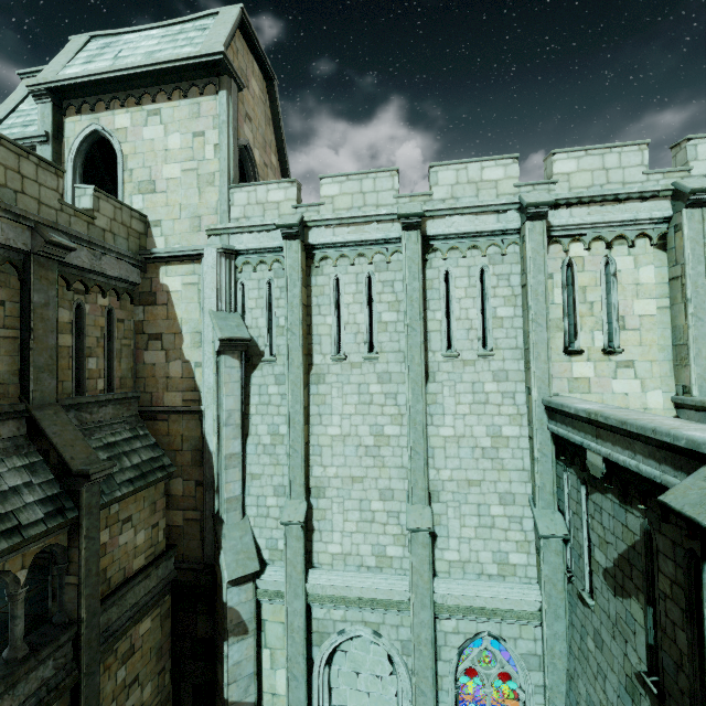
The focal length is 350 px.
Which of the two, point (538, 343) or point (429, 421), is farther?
point (429, 421)

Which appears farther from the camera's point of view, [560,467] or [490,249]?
[490,249]

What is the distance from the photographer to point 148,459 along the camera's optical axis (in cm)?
1013

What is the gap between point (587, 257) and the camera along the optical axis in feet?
31.3

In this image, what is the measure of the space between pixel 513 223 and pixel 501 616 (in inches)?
402

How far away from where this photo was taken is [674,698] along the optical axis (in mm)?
5184

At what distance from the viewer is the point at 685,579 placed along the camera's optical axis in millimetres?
4895

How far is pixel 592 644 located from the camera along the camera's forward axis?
24.5 ft

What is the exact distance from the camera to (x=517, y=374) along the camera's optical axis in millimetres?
9680

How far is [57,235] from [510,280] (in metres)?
11.3

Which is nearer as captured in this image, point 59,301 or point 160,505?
point 59,301

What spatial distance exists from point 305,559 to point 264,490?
2.21 metres

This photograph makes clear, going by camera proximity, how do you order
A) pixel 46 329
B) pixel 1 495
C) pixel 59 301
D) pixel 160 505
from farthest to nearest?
pixel 160 505 > pixel 59 301 > pixel 46 329 > pixel 1 495

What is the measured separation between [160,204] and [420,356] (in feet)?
31.3

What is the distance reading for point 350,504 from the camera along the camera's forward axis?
1002 cm

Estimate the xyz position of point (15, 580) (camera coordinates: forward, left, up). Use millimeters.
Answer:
(6617, 6317, -4270)

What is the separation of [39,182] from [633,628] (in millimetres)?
14968

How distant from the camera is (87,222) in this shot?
365 inches

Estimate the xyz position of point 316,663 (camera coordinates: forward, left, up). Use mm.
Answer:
(9797, 1026, -8618)

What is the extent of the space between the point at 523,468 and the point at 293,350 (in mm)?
7031

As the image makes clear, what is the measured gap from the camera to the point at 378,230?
10.2m

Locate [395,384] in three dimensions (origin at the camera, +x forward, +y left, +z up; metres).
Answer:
(10.17, -1.22, -0.91)

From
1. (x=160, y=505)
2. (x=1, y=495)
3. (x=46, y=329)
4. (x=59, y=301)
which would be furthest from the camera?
(x=160, y=505)
